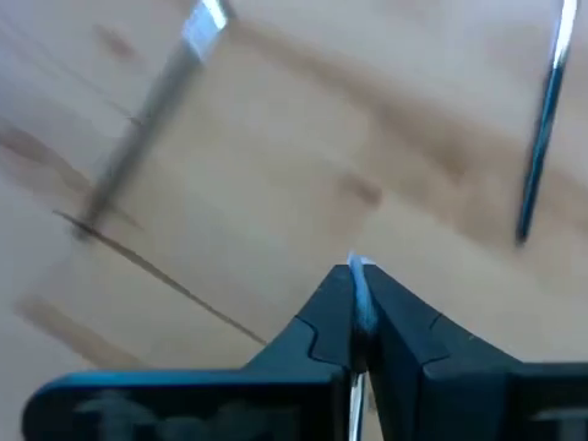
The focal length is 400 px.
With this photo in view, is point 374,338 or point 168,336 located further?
point 168,336

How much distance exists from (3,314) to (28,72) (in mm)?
118

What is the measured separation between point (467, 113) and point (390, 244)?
0.080 m

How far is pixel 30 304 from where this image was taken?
184 mm

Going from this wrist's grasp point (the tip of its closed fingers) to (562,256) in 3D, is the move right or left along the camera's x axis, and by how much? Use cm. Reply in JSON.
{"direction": "right", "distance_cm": 10.9}

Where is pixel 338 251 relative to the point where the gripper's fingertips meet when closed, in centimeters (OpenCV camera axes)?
(0.2, -0.3, 7.6)

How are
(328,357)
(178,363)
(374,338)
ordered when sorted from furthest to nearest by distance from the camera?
(178,363), (374,338), (328,357)

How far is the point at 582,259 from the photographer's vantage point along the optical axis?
17.9 centimetres

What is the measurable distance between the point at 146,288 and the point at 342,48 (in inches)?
6.04

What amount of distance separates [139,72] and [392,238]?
0.151 m

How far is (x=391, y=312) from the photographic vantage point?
75 mm

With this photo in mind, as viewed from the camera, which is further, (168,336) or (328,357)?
(168,336)

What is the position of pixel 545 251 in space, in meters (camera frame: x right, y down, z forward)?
(0.120, 0.015, 0.181)

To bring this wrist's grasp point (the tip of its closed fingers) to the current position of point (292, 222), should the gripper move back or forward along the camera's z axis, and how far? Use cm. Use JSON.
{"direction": "forward", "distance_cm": 8.0}

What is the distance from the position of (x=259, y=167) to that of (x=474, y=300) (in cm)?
11.9

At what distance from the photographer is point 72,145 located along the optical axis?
0.655ft

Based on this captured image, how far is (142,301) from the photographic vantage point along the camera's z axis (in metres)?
0.182

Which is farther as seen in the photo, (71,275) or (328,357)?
(71,275)

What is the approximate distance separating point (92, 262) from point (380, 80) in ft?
0.538

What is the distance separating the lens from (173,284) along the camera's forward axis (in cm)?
18.3

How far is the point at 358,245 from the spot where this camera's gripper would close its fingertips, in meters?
0.078

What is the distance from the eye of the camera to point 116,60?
0.686 feet

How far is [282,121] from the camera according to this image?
7.85 inches

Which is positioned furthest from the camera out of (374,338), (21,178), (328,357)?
(21,178)

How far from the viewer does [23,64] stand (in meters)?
0.210

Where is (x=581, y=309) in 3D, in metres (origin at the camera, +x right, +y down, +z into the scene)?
(0.133, 0.041, 0.174)

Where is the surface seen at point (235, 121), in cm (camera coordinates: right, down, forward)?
(-2.8, -4.9, 20.0)
